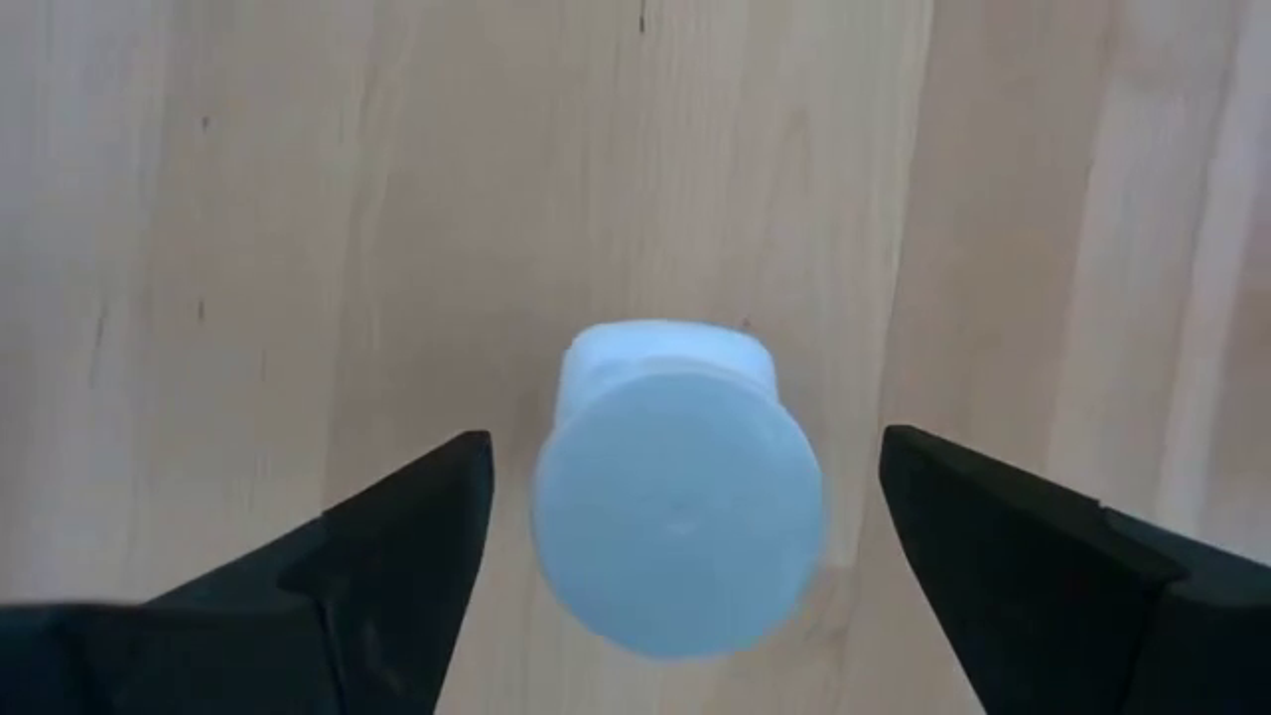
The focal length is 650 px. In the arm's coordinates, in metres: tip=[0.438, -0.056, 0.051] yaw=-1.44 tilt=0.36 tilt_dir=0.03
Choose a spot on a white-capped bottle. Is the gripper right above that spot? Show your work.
White-capped bottle: pixel (676, 511)
Going straight down, the gripper lands at: (699, 465)
Gap right in the image ~ -0.007 m
Gap up in the image ~ -0.001 m
Image right, in the arm's axes = (cos(yaw), sin(yaw)) = (cos(-1.44), sin(-1.44)) = (0.130, -0.991)
Image up, in the arm's axes = (-sin(yaw), cos(yaw)) = (0.991, 0.130)
Move = gap right * image right + gap up * image up = -0.007 * (0.130, -0.991) + (-0.001) * (0.991, 0.130) = (-0.002, 0.007) m
New position = tip + move = (0.438, -0.056) + (-0.002, 0.007) = (0.436, -0.049) m
Distance to move = sqrt((-0.002)**2 + 0.007**2) = 0.007 m
Lined up (within 0.02 m)? 0.007 < 0.02, so yes
